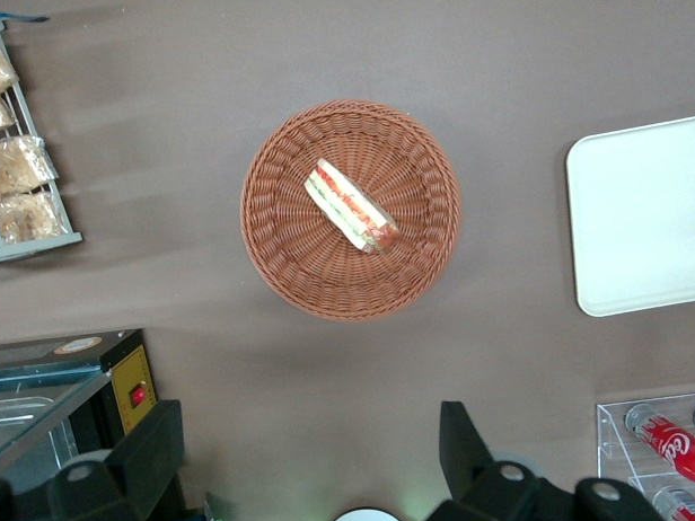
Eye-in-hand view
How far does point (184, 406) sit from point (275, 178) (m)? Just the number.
0.398
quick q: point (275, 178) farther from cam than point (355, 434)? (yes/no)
No
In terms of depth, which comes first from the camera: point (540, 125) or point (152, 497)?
point (152, 497)
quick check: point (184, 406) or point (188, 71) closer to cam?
point (188, 71)
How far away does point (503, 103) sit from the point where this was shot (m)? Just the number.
0.608
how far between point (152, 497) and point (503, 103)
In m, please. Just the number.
0.625
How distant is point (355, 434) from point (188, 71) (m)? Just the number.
0.602
